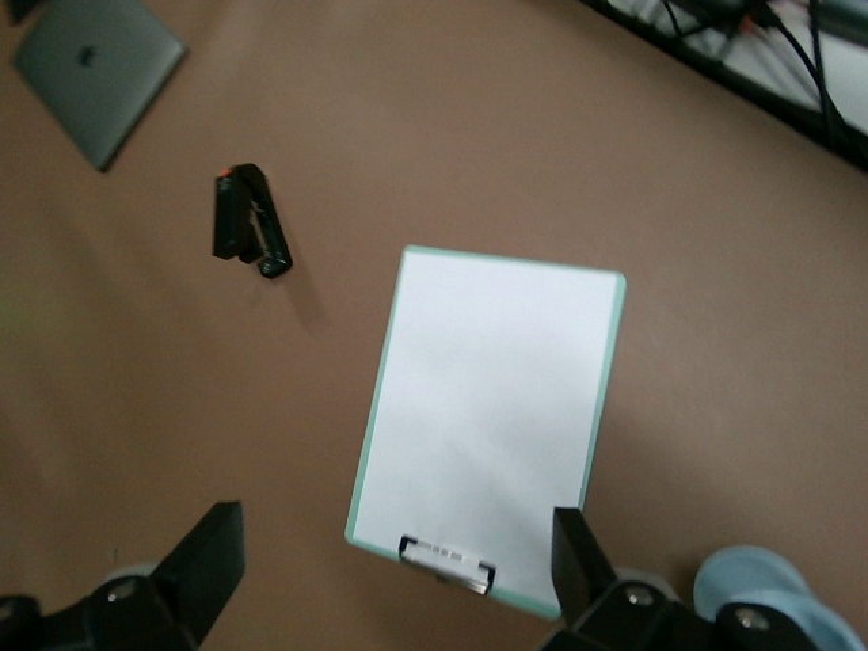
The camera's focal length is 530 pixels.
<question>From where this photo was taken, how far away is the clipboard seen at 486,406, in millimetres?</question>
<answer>498 mm</answer>
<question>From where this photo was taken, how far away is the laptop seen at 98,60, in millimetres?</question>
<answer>751 mm</answer>
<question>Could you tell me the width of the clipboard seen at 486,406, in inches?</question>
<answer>8.7 in</answer>
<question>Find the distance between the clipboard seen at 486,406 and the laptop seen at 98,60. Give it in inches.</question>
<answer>29.6 in</answer>
